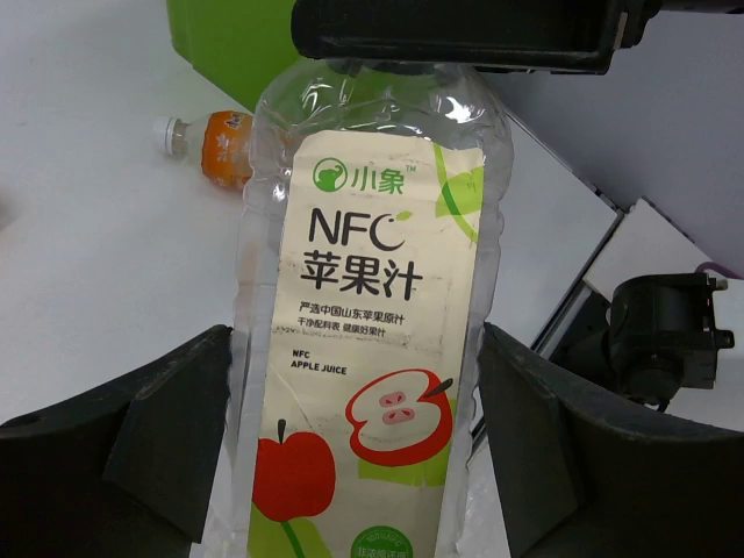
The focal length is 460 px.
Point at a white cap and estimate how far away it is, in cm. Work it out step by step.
Pixel: (164, 124)
Edges: (161, 150), (166, 117)
Apparent size = sqrt((166 - 161)^2 + (150 - 117)^2) = 33 px
Real size ≈ 2.8 cm
Depth = focal length * real size / apparent size = 460 * 2.8 / 33 = 39.0 cm
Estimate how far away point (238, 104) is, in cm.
46.0
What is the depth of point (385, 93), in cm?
12.8
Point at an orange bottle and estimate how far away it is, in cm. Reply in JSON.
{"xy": [213, 142], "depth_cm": 36.8}
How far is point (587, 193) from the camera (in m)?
0.585
